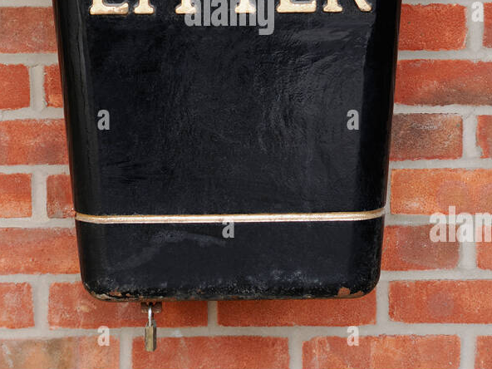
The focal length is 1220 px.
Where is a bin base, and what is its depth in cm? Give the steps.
Location: (229, 260)
Edge pixels: (81, 263), (379, 258)
Size in the image = √((379 − 81)² + (263 − 258)²) = 298 px
Real size ≈ 36.7 cm
Distance from the camera = focal length × real size / size in the image = 1220 × 36.7 / 298 = 150.2 cm
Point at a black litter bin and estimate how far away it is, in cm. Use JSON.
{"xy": [228, 35], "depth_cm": 147.2}
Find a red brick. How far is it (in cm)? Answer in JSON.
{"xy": [470, 191], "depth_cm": 170.4}
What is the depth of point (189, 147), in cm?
148.8
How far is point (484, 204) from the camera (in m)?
1.704
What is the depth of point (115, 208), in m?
1.497
